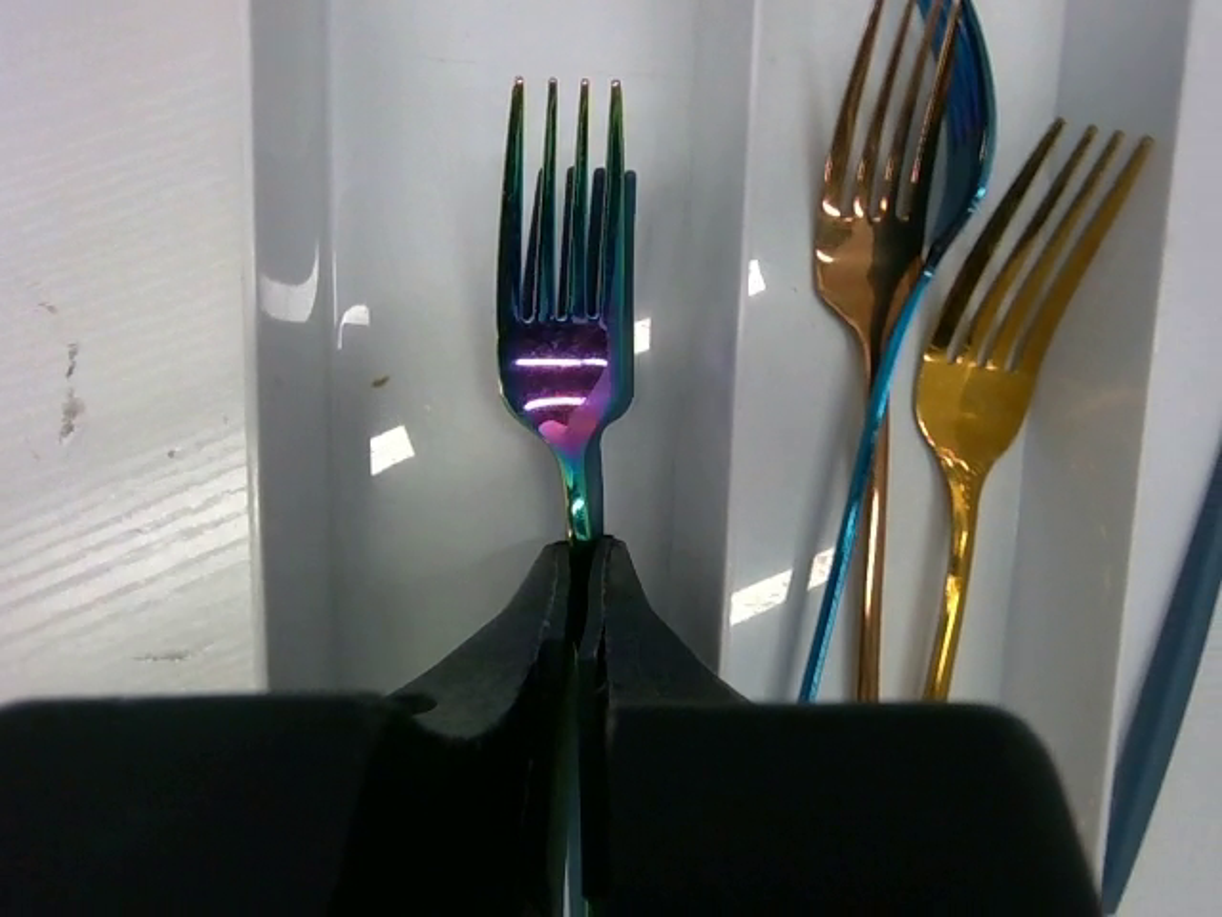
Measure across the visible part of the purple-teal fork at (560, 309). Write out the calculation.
True size ~ 2.3 cm
Edge pixels: (498, 309), (630, 311)
Size in pixels = sqrt((630 - 498)**2 + (311 - 309)**2) = 132 px
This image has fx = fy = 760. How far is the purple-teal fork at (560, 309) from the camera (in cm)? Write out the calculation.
Depth = focal length * true size / size in pixels = 760 * 2.3 / 132 = 13.2 cm
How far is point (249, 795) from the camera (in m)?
0.03
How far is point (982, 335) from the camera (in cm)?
15.6
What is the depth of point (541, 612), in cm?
10.6
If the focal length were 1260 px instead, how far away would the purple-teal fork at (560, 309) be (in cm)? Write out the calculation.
Depth = focal length * true size / size in pixels = 1260 * 2.3 / 132 = 22.0 cm
